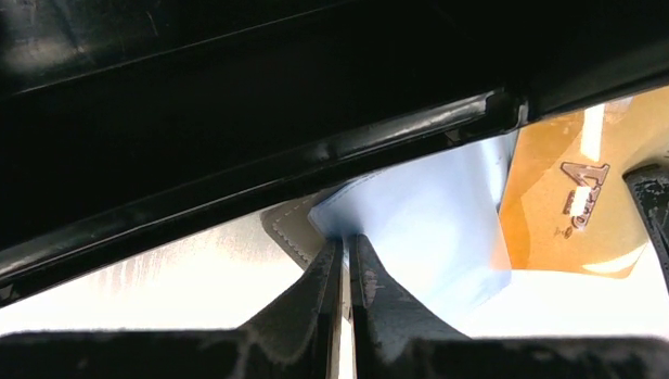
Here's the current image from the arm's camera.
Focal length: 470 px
> Can you see whether the spot at pixel (380, 53) or the spot at pixel (514, 256) is farther from the camera?
The spot at pixel (514, 256)
> Is the spot at pixel (268, 202) in excess of 6.2 cm from the lens? (yes/no)
Yes
> Next, the distance between the spot at pixel (81, 59) and the spot at pixel (597, 181).
14.3 cm
> Guess how far the spot at pixel (20, 239) is from the lens.
7.0 cm
